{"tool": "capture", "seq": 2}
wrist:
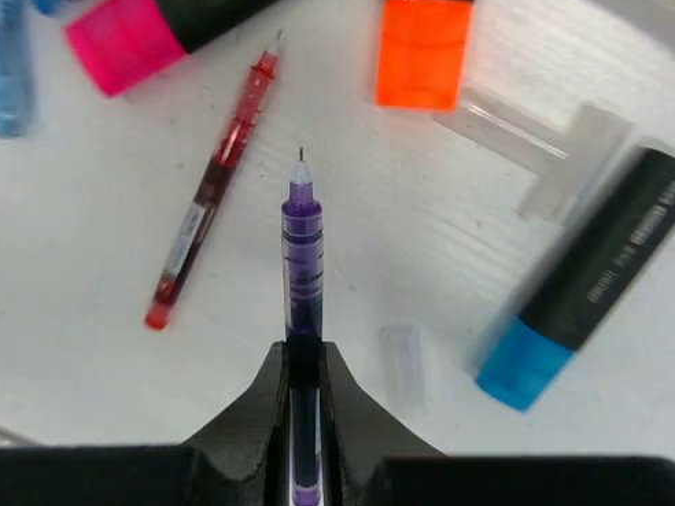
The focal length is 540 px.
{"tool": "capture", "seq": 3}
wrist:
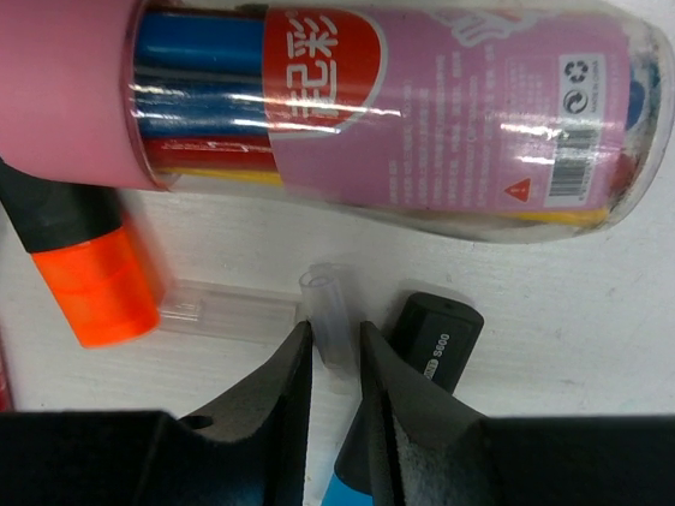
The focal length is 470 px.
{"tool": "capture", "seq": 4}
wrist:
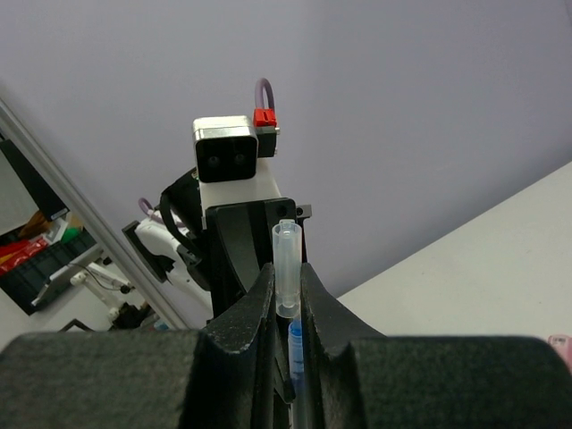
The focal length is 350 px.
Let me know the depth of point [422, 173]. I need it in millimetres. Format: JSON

{"value_mm": 768}

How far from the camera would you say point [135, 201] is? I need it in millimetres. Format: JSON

{"value_mm": 739}

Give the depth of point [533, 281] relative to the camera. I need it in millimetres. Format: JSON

{"value_mm": 530}

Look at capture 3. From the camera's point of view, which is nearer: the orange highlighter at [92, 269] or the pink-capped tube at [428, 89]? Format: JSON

{"value": "pink-capped tube"}

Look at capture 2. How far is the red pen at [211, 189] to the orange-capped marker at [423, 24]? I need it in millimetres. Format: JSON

{"value_mm": 89}

